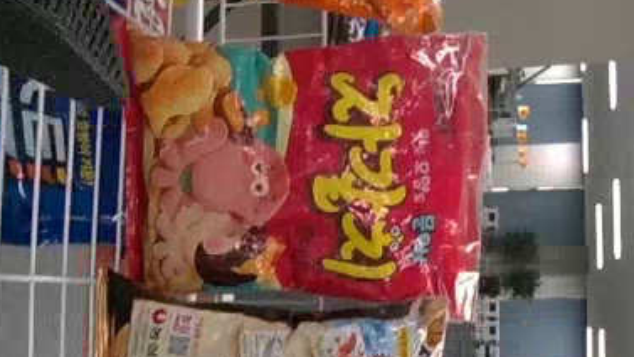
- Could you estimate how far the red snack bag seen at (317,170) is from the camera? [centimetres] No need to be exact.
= 39
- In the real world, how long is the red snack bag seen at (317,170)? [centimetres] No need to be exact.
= 21
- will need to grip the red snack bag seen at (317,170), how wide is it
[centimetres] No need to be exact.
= 15
